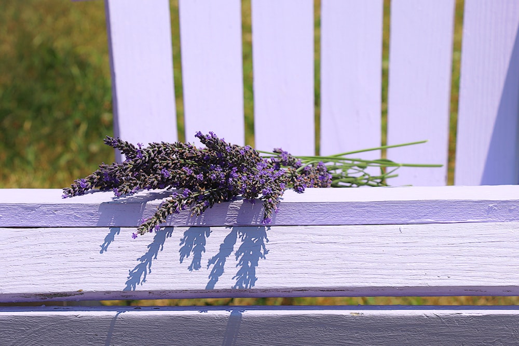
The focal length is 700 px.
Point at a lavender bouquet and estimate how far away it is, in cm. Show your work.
Pixel: (224, 175)
Edges: (63, 191), (437, 165)
Apparent size = sqrt((437 - 63)**2 + (191 - 165)**2) = 375 px
Physical size ~ 37.0 cm
Depth = focal length * physical size / apparent size = 700 * 37.0 / 375 = 69.1 cm
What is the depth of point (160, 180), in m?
0.680
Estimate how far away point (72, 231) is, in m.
0.688
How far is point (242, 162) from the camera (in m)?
0.694
